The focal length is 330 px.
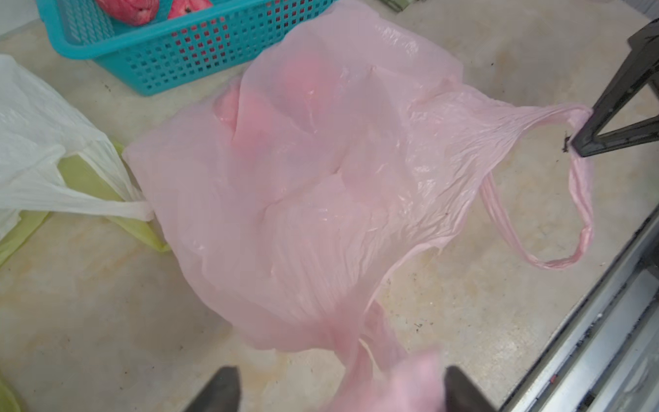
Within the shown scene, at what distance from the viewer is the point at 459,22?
0.469m

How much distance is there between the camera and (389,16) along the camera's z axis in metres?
0.467

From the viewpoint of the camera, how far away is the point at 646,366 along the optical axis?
328mm

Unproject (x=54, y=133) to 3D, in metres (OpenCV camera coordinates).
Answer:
(-0.242, -0.060, 0.285)

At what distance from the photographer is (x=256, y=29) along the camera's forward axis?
14.86 inches

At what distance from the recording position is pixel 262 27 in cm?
38.1

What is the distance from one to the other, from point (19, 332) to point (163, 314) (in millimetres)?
128

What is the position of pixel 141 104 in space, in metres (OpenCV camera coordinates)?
(-0.228, -0.116, 0.393)

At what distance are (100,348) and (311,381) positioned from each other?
0.194 metres

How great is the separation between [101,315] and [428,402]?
0.329 meters

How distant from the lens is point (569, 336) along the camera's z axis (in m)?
0.336

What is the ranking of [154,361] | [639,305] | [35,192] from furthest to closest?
[639,305]
[154,361]
[35,192]

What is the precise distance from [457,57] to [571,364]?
0.362m

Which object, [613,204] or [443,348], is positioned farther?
[613,204]

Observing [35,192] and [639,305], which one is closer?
[35,192]

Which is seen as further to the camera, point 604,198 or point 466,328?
point 604,198

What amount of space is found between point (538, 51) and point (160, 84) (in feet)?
1.662

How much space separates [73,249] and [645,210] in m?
0.632

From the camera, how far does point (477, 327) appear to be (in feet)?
1.092

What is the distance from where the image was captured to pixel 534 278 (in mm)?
353

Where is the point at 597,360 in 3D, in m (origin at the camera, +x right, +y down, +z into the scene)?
(0.262, 0.140, 0.329)

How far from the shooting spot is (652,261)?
0.358 meters

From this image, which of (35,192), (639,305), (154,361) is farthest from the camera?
(639,305)
